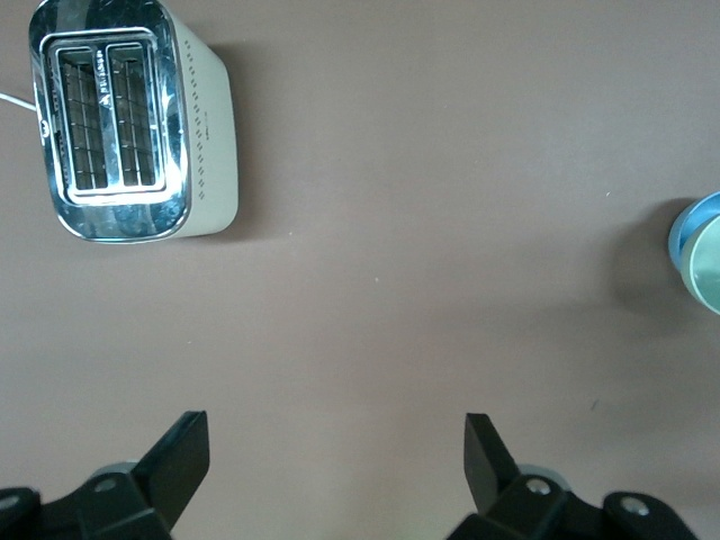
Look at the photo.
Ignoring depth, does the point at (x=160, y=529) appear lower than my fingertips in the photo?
yes

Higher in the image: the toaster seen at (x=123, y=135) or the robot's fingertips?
the toaster seen at (x=123, y=135)

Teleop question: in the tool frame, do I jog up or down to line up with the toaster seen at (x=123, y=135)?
up

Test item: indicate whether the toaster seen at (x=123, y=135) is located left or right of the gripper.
left

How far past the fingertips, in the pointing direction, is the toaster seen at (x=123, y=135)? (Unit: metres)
0.314

